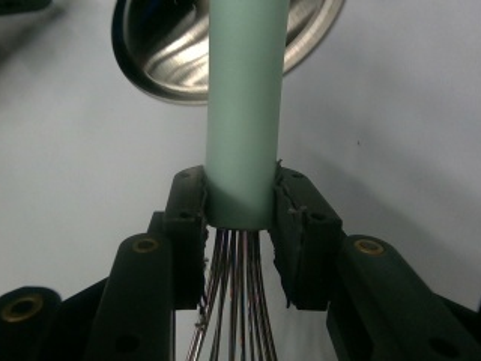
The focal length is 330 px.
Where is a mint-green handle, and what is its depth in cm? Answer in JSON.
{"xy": [248, 21], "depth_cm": 8.3}
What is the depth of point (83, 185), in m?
0.195
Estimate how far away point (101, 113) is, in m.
0.204
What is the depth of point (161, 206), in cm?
17.2
